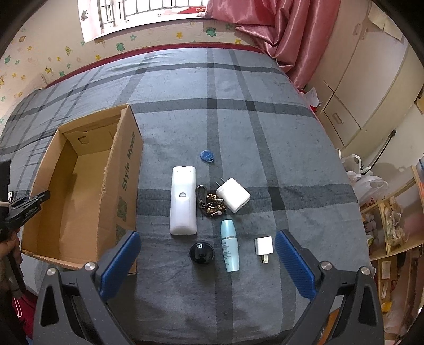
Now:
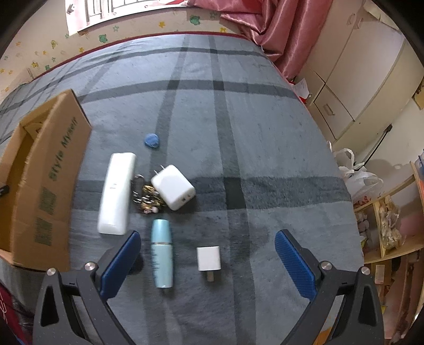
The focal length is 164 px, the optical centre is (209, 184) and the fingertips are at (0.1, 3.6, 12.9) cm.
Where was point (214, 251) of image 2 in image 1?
[268, 240]
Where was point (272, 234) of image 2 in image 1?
[303, 227]
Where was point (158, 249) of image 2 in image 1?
[228, 242]
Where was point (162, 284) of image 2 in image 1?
[232, 268]
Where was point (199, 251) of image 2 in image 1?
[257, 241]
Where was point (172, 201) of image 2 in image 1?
[236, 206]
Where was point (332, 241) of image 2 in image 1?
[345, 232]
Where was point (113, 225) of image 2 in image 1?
[187, 226]
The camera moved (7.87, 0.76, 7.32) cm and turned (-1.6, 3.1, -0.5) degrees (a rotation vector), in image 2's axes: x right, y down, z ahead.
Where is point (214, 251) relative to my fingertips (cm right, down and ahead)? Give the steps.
In image 1: (268, 240)
Lens distortion: too large to triangulate
Depth ≈ 18.0 cm
Right of the camera ≈ 0.6 cm
Down from the camera ≈ 7.8 cm
From the fingertips = (right, down, depth) − fingertips = (0.6, 7.8, 18.0) − (0.1, 3.6, 12.9) = (0.5, 4.2, 5.1) cm
If I closed now, would that point be between the fingertips? no
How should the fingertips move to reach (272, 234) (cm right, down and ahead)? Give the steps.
In image 1: (303, 227)
Lens distortion: too large to triangulate
Depth ≈ 21.0 cm
Right of the camera ≈ 8.8 cm
Down from the camera ≈ 7.1 cm
From the fingertips = (right, down, depth) − fingertips = (8.8, 7.1, 21.0) − (0.1, 3.6, 12.9) = (8.7, 3.5, 8.1) cm
If I closed now, would that point be between the fingertips? no
